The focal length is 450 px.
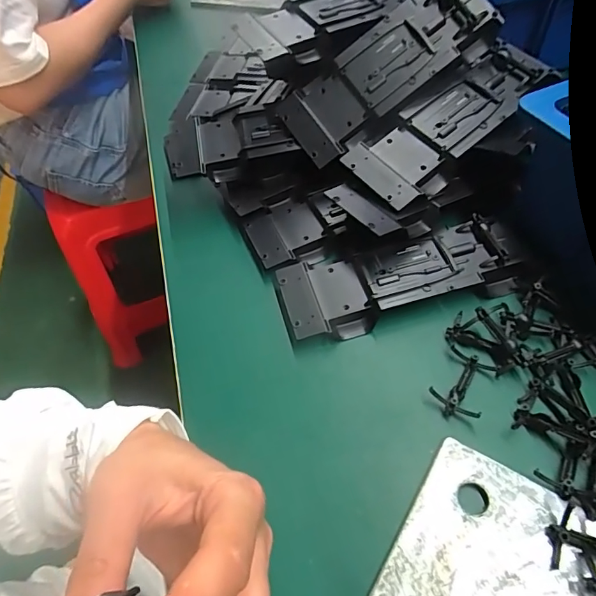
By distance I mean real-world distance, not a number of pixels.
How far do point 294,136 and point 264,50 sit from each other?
0.074 meters

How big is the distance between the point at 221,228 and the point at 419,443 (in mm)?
292

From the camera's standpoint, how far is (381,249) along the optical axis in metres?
0.377

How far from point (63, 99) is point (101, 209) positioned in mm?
212

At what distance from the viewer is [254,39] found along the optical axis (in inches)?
15.52

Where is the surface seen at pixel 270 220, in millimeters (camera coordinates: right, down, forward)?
(-25, -72, 420)

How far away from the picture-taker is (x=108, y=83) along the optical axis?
80.5 centimetres

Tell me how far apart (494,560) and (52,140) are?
84.4cm

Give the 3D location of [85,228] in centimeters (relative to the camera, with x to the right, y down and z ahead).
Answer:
(-43.9, -14.3, 93.4)

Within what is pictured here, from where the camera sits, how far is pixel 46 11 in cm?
66.1

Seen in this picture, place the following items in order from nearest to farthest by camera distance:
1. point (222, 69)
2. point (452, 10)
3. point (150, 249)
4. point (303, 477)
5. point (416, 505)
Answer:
point (416, 505) → point (303, 477) → point (452, 10) → point (222, 69) → point (150, 249)

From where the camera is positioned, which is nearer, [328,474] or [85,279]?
[328,474]

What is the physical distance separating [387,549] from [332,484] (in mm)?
49

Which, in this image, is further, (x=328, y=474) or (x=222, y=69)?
(x=222, y=69)

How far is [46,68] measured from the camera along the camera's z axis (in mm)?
627

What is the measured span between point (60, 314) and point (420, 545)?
1.445 m

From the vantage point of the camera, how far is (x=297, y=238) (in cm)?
40.3

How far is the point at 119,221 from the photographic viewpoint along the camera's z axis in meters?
0.943

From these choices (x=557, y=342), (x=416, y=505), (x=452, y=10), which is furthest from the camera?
(x=452, y=10)

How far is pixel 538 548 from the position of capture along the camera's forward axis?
0.252 meters

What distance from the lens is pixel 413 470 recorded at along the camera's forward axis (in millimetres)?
286

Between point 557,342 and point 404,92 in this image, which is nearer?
point 557,342

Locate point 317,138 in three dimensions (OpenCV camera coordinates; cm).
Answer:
(1.8, -14.4, 40.9)
